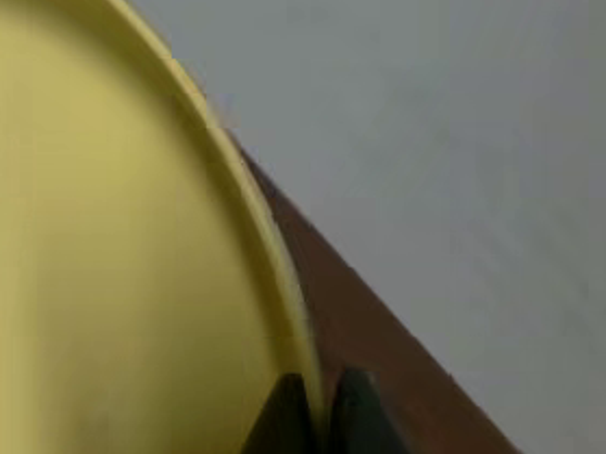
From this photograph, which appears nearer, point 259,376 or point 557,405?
point 259,376

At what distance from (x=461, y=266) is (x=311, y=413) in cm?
46.3

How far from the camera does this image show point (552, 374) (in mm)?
528

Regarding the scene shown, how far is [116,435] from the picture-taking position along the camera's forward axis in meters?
0.119

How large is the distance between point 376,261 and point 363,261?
0.038 ft

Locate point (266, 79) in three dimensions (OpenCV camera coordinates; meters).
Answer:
(-0.029, -0.118, 0.557)

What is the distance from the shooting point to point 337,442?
75 millimetres

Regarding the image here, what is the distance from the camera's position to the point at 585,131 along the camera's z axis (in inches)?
17.93

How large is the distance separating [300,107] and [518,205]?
18.1 centimetres

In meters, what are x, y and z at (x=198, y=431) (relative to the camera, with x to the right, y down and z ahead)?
(-0.016, 0.032, 0.113)

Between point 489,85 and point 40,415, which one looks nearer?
point 40,415

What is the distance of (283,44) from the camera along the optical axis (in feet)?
1.767

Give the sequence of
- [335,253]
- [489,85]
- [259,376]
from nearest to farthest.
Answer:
[259,376]
[489,85]
[335,253]

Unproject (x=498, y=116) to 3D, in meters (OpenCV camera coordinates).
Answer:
(0.134, -0.076, 0.478)

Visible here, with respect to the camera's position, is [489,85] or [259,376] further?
[489,85]

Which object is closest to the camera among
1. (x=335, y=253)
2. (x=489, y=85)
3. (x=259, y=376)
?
(x=259, y=376)

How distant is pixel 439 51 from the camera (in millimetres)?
482

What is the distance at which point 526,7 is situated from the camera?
44.5cm

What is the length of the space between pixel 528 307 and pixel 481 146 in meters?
0.124

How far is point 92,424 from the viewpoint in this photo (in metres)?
0.121

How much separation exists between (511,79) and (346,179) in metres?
0.151

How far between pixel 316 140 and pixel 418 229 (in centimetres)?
10.6

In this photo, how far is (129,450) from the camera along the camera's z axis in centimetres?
11.8
